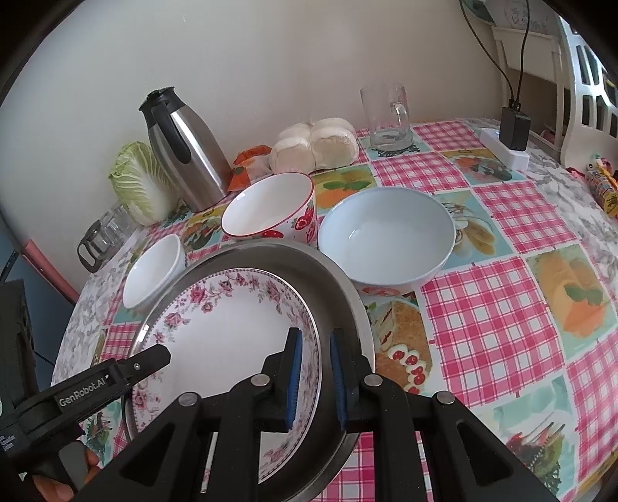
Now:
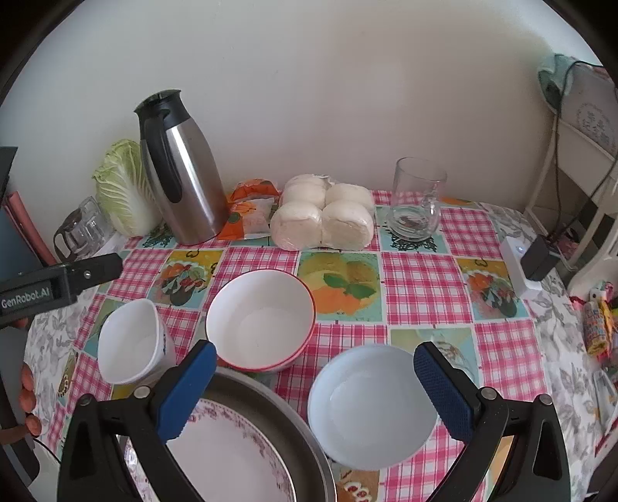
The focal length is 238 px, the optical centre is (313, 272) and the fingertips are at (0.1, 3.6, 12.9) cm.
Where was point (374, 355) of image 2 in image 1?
[376, 197]
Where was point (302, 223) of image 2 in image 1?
[294, 149]
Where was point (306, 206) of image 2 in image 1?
[295, 137]
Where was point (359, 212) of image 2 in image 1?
[340, 129]
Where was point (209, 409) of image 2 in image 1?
[224, 284]
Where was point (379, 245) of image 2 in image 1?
[367, 158]
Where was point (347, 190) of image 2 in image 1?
[326, 121]
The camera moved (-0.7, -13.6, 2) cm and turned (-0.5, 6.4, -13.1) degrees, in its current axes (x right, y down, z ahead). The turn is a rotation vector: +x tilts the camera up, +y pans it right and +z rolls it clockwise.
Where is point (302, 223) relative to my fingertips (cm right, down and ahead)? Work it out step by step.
Same point in image 1: (294, 149)
Lens distortion: too large to triangulate
Depth ≈ 31.3 cm
Right of the camera = (x - centre x) * depth / focal length = (302 - 313) * 31.3 / 238 = -1.4 cm
Down from the camera = (y - centre y) * depth / focal length = (223 - 272) * 31.3 / 238 = -6.4 cm
From the fingertips = (right, down, depth) - fingertips = (-1.4, -6.4, 31.3) - (0.1, 3.6, 12.9) = (-1.5, -10.0, 18.4) cm
Between the fingers? no
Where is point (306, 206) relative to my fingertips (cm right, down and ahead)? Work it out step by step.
Same point in image 1: (295, 137)
Lens distortion: too large to triangulate
Depth ≈ 31.3 cm
Right of the camera = (x - centre x) * depth / focal length = (306 - 313) * 31.3 / 238 = -0.9 cm
Down from the camera = (y - centre y) * depth / focal length = (206 - 272) * 31.3 / 238 = -8.7 cm
From the fingertips = (right, down, depth) - fingertips = (-0.9, -8.7, 31.3) - (0.1, 3.6, 12.9) = (-1.0, -12.3, 18.4) cm
Between the fingers? no
